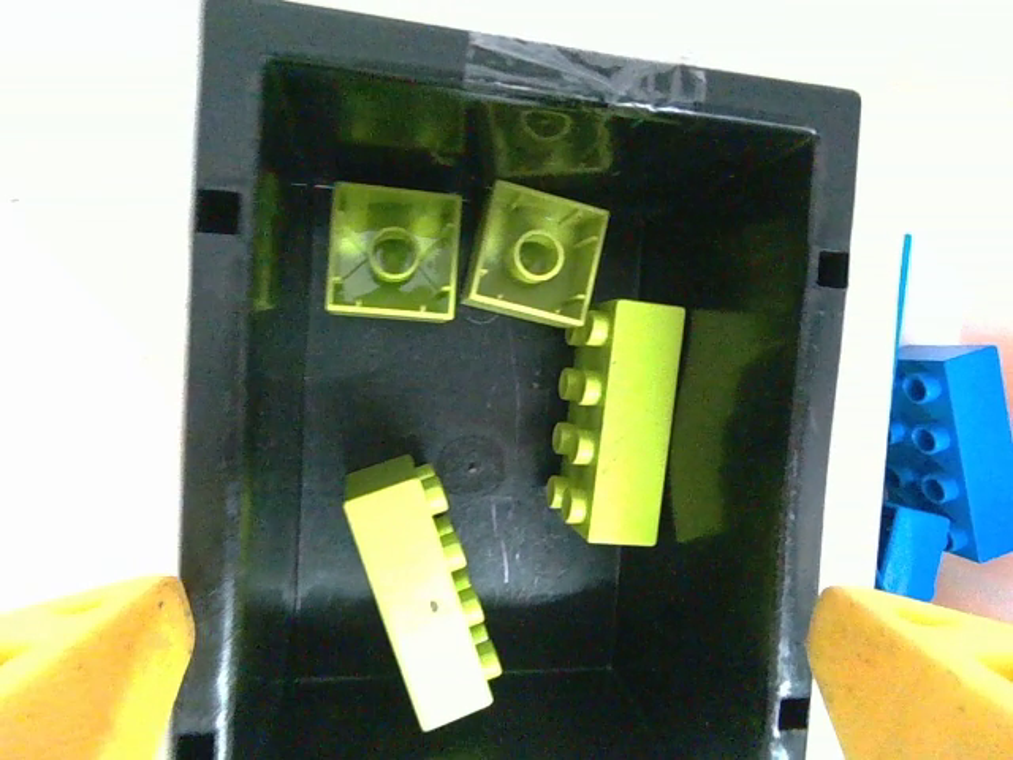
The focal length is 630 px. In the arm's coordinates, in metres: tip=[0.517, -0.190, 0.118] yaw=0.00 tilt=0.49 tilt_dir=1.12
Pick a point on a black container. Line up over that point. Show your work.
Black container: at (662, 649)
Going straight down, the gripper lands at: (445, 519)
Gap right in the image ~ 0.059 m
Gap up in the image ~ -0.039 m
Image right, in the arm's axes = (cos(yaw), sin(yaw)) = (cos(0.00), sin(0.00)) = (1.000, 0.000)
Image up, in the arm's axes = (-sin(yaw), cos(yaw)) = (0.000, 1.000)
Move = gap right * image right + gap up * image up = 0.059 * (1.000, 0.000) + (-0.039) * (0.000, 1.000) = (0.059, -0.039) m
Goal = tip + move = (0.517, -0.190) + (0.059, -0.039) = (0.576, -0.229) m
Length of the move = sqrt(0.059**2 + (-0.039)**2) = 0.071 m
Lined up before moving (within 0.02 m)? 0.071 >= 0.02, so no
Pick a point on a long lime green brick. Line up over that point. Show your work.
Long lime green brick: at (396, 499)
Going straight down, the gripper lands at: (445, 519)
Gap right in the image ~ -0.011 m
Gap up in the image ~ 0.005 m
Image right, in the arm's axes = (cos(yaw), sin(yaw)) = (cos(0.00), sin(0.00)) = (1.000, 0.000)
Image up, in the arm's axes = (-sin(yaw), cos(yaw)) = (0.000, 1.000)
Move = gap right * image right + gap up * image up = -0.011 * (1.000, 0.000) + 0.005 * (0.000, 1.000) = (-0.011, 0.005) m
Goal = tip + move = (0.517, -0.190) + (-0.011, 0.005) = (0.506, -0.185) m
Length of the move = sqrt((-0.011)**2 + 0.005**2) = 0.012 m
Lined up before moving (within 0.02 m)? 0.012 < 0.02, so yes
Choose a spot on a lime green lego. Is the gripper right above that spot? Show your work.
Lime green lego: at (535, 257)
Going straight down, the gripper lands at: (445, 519)
Gap right in the image ~ 0.026 m
Gap up in the image ~ 0.067 m
Image right, in the arm's axes = (cos(yaw), sin(yaw)) = (cos(0.00), sin(0.00)) = (1.000, 0.000)
Image up, in the arm's axes = (-sin(yaw), cos(yaw)) = (0.000, 1.000)
Move = gap right * image right + gap up * image up = 0.026 * (1.000, 0.000) + 0.067 * (0.000, 1.000) = (0.026, 0.067) m
Goal = tip + move = (0.517, -0.190) + (0.026, 0.067) = (0.543, -0.123) m
Length of the move = sqrt(0.026**2 + 0.067**2) = 0.072 m
Lined up (within 0.02 m)? 0.072 >= 0.02, so no
